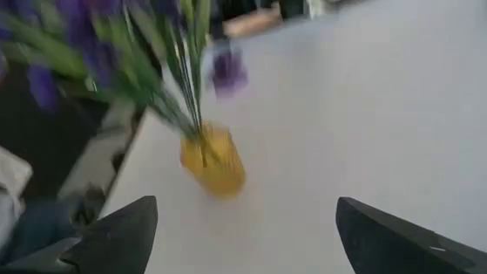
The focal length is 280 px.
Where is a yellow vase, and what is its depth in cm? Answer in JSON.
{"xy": [211, 160], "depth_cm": 34.6}
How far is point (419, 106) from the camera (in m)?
0.358
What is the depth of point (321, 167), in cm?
36.0
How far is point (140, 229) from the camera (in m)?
0.088
